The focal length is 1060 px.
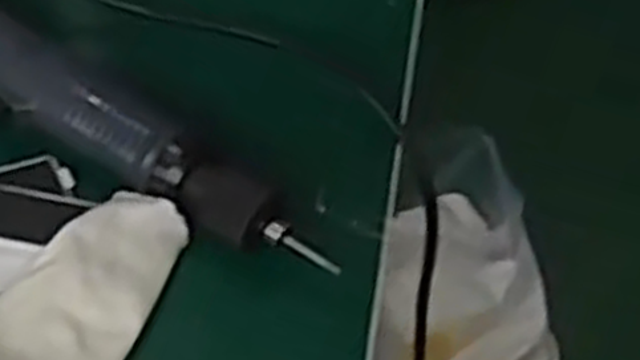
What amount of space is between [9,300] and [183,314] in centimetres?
7.3

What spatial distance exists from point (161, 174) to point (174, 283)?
0.05m

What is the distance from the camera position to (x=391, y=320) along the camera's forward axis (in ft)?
2.99

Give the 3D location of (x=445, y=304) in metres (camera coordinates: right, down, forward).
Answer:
(0.104, 0.104, 0.896)

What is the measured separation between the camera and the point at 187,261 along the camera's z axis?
0.47 metres

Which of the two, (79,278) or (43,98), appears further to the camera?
(43,98)

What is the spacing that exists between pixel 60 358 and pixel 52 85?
0.14m

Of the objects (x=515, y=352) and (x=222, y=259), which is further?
(x=515, y=352)

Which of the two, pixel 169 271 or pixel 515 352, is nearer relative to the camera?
pixel 169 271

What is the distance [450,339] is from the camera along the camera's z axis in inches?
36.36

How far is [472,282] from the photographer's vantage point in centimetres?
89.6

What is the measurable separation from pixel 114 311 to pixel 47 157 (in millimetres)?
100

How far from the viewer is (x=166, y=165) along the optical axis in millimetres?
475

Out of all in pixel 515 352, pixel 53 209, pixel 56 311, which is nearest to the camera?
pixel 56 311

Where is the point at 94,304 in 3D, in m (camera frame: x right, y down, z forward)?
(-0.095, 0.052, 0.443)

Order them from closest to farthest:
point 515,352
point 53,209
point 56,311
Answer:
1. point 56,311
2. point 53,209
3. point 515,352

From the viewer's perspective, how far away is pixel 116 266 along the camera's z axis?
1.492 feet

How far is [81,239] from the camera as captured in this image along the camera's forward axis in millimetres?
448

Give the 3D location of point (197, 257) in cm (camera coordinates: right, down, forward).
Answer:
(-5.5, 3.4, 47.0)

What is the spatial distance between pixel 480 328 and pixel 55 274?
559 millimetres

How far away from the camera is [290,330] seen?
0.45 meters

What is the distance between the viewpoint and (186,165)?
474 mm

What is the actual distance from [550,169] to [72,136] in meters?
0.74
